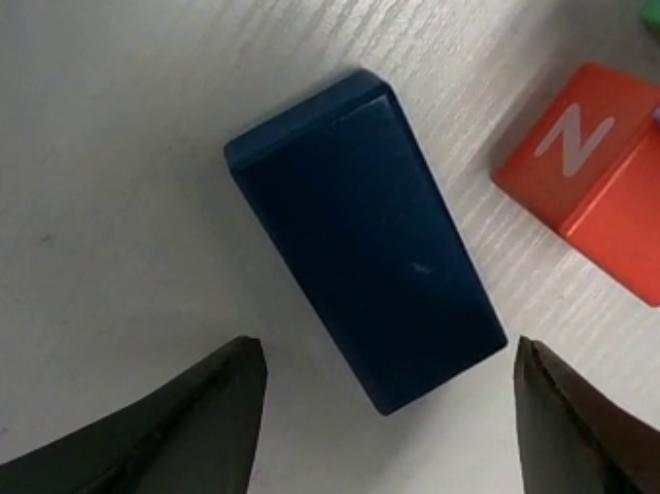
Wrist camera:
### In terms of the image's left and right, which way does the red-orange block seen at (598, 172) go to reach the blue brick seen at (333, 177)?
Left

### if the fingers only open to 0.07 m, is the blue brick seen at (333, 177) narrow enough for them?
Yep

